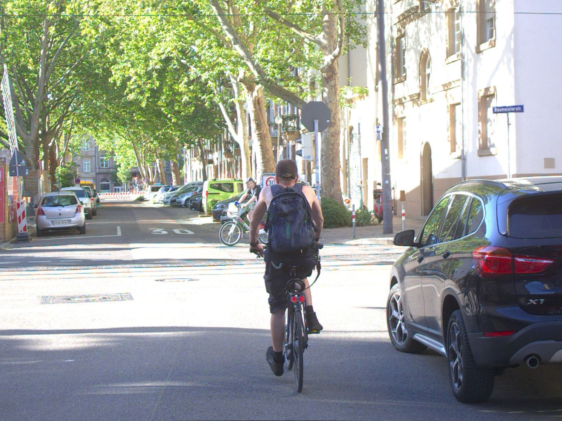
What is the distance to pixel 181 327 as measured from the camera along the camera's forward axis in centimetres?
1350

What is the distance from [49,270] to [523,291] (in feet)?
58.0

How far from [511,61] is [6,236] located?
1635 centimetres

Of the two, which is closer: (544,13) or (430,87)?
(544,13)

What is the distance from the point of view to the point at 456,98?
1601 inches

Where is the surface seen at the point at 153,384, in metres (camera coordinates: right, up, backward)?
(-1.03, -1.39, -9.65)

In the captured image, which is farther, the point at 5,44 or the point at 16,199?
the point at 5,44

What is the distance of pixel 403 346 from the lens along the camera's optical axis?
1148 cm

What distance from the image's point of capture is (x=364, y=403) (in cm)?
888

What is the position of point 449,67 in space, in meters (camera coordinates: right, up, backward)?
(5.79, 4.89, -41.52)

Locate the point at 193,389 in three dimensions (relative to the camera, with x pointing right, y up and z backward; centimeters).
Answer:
(-68, -138, -930)

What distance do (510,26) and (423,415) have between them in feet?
92.0

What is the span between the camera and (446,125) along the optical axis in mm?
42112

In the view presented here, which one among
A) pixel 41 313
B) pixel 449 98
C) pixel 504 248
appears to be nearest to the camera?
pixel 504 248

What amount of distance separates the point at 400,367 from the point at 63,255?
20.2 meters

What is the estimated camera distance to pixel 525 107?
32.5 metres

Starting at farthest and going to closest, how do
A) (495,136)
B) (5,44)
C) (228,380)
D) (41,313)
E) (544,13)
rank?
(5,44), (495,136), (544,13), (41,313), (228,380)

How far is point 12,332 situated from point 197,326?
2149 millimetres

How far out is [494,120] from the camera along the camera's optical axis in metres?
37.0

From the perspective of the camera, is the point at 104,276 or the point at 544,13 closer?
the point at 104,276

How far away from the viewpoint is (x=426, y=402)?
8996 mm

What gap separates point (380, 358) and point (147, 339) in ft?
9.07

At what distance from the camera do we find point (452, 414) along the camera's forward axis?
850 centimetres
